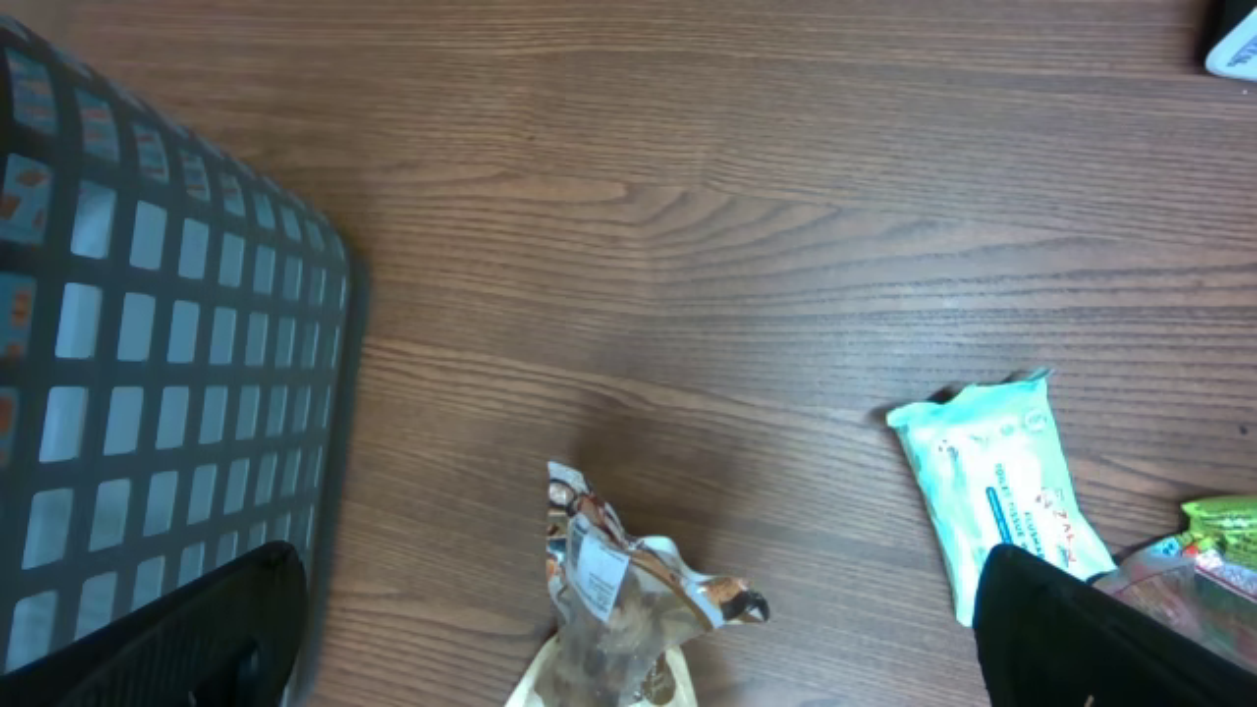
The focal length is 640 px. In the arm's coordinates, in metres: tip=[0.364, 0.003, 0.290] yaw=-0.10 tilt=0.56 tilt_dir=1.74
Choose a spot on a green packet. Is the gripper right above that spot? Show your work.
Green packet: at (979, 440)
Going straight down, the gripper lands at: (709, 454)
Offset right in the image ≈ 0.140 m
Offset up in the image ≈ 0.012 m
Image right, in the arm's axes = (cos(yaw), sin(yaw)) = (cos(-0.10), sin(-0.10)) = (0.995, -0.100)
Image up, in the arm's axes = (-sin(yaw), cos(yaw)) = (0.100, 0.995)
Move = offset right × image right + offset up × image up = 0.140 × (0.995, -0.100) + 0.012 × (0.100, 0.995) = (0.141, -0.002) m
Target = tip + move = (0.364, 0.003) + (0.141, -0.002) = (0.505, 0.001) m
Length of the move = √(0.141² + (-0.002)²) = 0.141 m
Lined up (within 0.02 m)? 0.141 ≥ 0.02, so no
